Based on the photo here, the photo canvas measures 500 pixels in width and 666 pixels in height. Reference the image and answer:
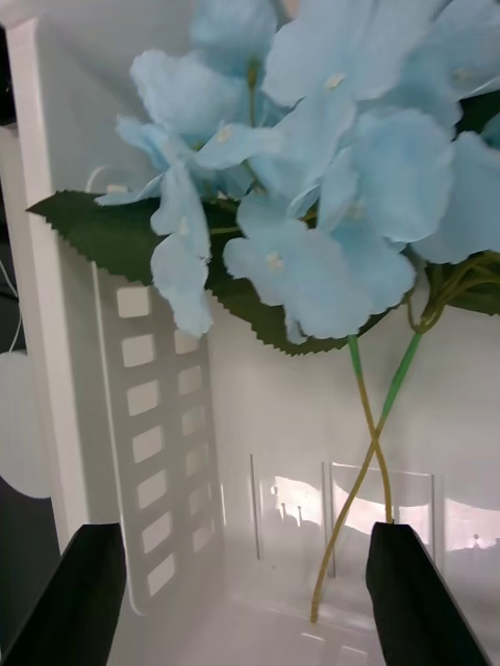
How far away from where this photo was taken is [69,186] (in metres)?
0.17

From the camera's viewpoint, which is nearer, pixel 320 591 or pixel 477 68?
pixel 477 68

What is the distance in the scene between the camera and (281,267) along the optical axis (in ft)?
0.36

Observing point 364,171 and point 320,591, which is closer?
point 364,171

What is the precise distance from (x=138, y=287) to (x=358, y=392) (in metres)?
0.13

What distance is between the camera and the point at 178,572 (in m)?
0.24

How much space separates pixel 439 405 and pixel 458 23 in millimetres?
166

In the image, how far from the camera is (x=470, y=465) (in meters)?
0.21

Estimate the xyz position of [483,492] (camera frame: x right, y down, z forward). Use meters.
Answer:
(0.121, 0.082, 0.207)

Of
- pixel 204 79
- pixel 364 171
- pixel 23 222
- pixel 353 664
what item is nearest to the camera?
pixel 364 171

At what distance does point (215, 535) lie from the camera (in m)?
0.27

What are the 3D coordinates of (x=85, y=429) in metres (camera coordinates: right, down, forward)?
(-0.073, 0.043, 0.183)

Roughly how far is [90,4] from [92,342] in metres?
0.13

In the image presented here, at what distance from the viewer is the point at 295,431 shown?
0.25 m

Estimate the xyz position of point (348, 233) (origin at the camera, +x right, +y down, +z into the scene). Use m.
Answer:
(0.025, -0.025, 0.103)

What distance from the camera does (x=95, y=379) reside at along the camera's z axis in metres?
0.19

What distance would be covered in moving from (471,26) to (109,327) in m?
0.17

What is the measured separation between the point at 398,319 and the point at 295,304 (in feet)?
0.39

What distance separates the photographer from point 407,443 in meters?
0.22

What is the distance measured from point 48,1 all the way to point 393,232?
15.9cm

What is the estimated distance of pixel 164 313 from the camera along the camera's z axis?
22.7cm

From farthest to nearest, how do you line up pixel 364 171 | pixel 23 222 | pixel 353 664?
pixel 23 222, pixel 353 664, pixel 364 171
